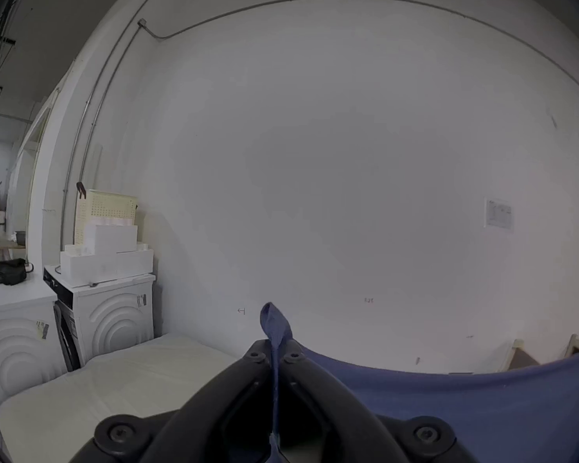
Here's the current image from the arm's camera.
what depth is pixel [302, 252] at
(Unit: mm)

1074 mm

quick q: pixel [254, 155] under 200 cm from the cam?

yep

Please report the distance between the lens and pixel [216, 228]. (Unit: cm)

121.3 cm

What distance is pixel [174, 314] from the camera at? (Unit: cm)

128.9 cm

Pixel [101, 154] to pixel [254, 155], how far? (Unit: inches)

55.6 in

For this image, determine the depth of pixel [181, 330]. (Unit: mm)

1267 mm

